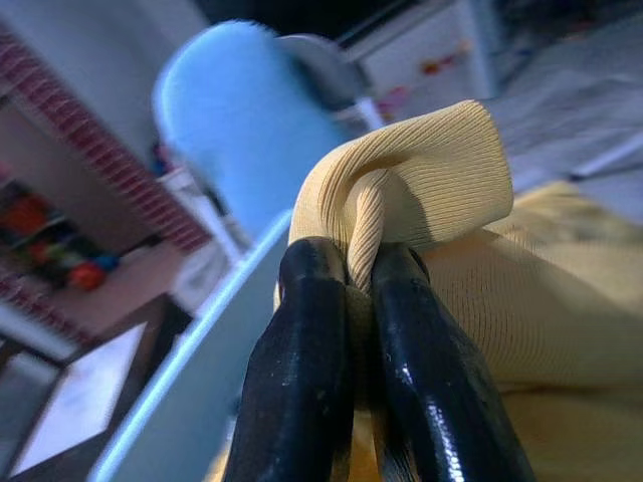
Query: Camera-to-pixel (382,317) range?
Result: 68 mm.
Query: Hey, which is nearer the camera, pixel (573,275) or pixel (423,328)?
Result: Pixel (423,328).
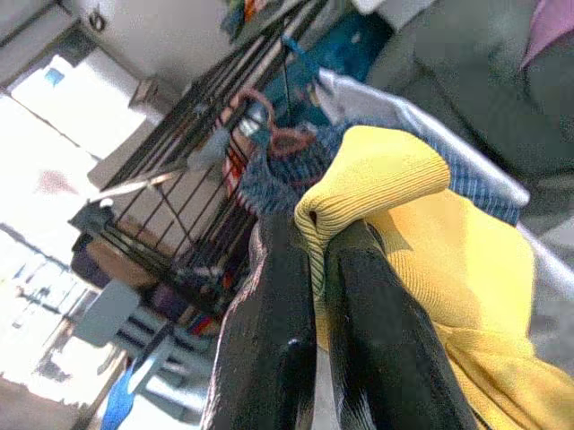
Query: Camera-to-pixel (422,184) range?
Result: 87 mm.
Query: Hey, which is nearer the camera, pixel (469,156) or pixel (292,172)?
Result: Pixel (469,156).
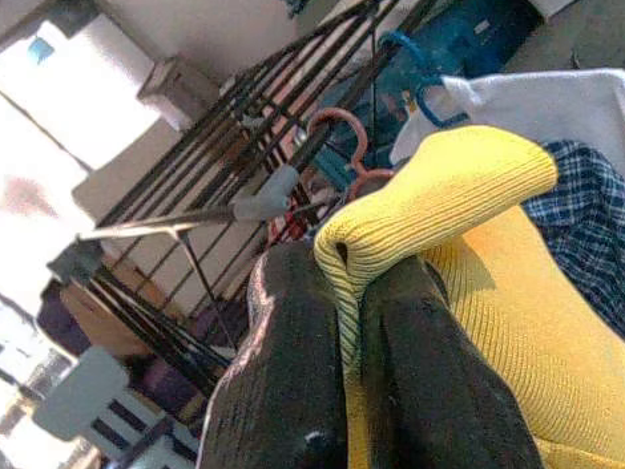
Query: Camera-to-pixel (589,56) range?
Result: 891 mm.
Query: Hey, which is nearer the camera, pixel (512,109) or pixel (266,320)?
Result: Pixel (266,320).
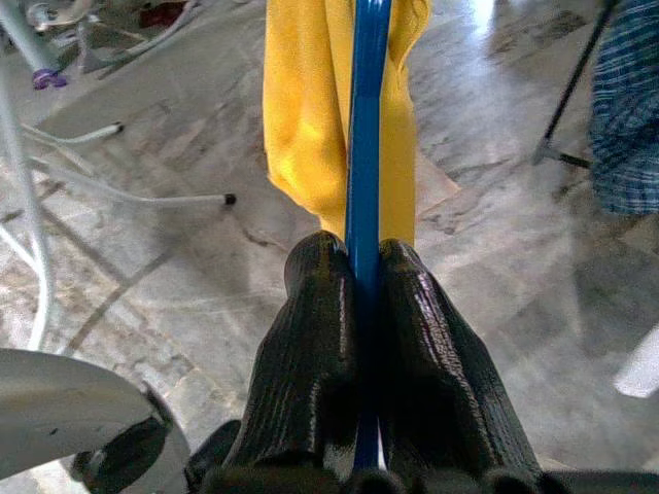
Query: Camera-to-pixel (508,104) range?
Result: 1125 mm.
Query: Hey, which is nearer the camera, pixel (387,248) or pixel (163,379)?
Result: Pixel (387,248).
